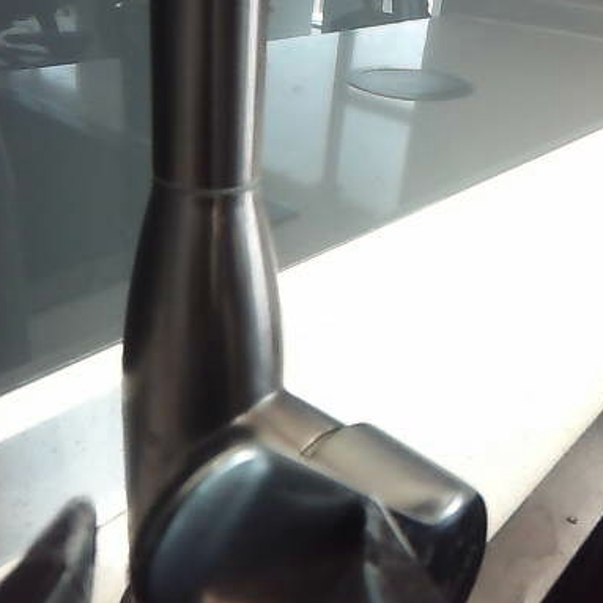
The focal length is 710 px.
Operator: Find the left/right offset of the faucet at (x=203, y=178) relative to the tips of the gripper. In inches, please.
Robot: Left by 0.5 inches
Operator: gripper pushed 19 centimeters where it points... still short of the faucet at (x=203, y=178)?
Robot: Nope
